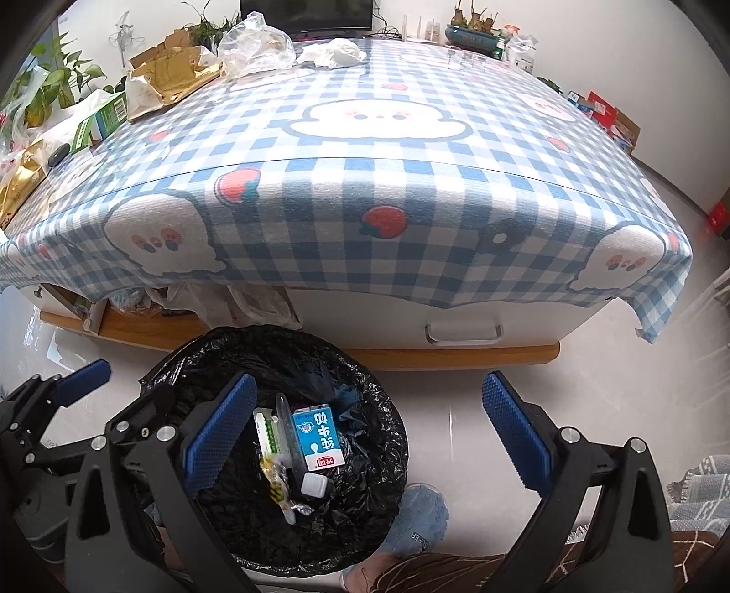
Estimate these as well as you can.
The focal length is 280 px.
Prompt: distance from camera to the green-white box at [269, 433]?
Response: The camera is 41.3 centimetres from the green-white box at [269, 433].

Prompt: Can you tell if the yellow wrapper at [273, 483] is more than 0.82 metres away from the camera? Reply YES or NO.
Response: NO

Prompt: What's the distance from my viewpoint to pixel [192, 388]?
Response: 27.6 centimetres, roughly.

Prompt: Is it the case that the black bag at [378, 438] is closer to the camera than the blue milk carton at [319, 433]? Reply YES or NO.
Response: YES

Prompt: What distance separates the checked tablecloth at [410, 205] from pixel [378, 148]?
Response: About 4.3 centimetres, straight-line.

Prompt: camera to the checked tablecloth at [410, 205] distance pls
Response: About 13.0 centimetres.

